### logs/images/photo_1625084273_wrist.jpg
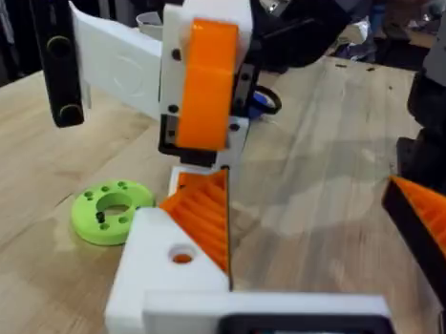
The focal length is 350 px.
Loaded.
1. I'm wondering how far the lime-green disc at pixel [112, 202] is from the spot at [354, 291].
about 275 millimetres
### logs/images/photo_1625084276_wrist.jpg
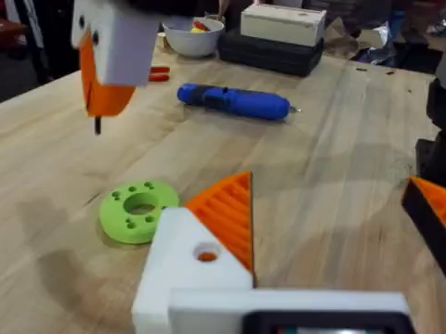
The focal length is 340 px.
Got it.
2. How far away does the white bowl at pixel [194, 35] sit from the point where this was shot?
about 797 millimetres
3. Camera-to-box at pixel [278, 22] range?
about 784 millimetres
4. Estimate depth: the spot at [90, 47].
about 258 millimetres
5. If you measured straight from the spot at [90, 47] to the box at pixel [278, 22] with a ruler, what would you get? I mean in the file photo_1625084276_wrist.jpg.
about 625 millimetres
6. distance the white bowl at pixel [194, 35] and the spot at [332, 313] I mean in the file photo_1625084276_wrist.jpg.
about 789 millimetres
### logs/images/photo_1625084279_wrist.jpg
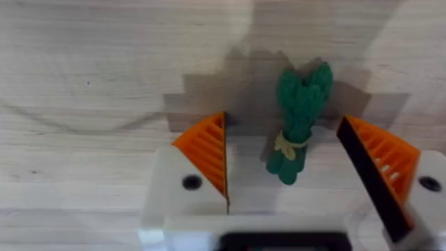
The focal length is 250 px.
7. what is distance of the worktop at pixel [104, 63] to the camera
about 164 millimetres
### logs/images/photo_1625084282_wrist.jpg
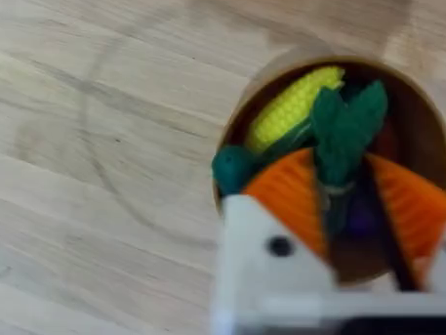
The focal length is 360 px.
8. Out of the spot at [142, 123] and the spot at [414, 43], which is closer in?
the spot at [414, 43]
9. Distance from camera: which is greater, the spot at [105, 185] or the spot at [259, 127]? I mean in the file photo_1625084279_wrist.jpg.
the spot at [105, 185]
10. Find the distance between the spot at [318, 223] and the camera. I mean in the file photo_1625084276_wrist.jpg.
about 396 millimetres
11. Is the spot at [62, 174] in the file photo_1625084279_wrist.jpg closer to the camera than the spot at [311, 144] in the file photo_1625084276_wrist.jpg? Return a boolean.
true
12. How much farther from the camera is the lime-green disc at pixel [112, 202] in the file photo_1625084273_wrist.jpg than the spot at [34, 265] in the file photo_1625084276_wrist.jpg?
55 millimetres
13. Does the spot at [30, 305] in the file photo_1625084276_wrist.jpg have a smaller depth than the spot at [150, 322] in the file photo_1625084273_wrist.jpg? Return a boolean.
false
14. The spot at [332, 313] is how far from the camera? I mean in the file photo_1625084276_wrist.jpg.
about 96 millimetres
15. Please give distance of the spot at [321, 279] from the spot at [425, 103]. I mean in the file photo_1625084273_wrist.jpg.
about 251 millimetres
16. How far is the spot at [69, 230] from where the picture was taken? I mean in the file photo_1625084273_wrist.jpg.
about 373 millimetres
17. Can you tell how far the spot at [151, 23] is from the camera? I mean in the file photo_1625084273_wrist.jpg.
about 869 millimetres
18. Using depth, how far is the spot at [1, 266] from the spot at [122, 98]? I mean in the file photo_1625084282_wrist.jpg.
about 211 millimetres
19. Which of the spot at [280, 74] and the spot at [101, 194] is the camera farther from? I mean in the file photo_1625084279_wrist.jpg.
the spot at [101, 194]
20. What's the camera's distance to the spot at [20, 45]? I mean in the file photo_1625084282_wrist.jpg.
about 352 millimetres
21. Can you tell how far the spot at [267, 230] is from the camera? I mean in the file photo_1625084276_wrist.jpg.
about 385 millimetres
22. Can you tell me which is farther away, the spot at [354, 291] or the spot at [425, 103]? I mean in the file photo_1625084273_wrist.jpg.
the spot at [425, 103]
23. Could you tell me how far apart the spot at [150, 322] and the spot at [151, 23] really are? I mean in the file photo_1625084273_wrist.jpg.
about 868 millimetres
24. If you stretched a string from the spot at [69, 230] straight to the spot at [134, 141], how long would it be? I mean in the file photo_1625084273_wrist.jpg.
about 187 millimetres
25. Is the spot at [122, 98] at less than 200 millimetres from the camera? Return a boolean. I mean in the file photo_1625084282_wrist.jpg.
false
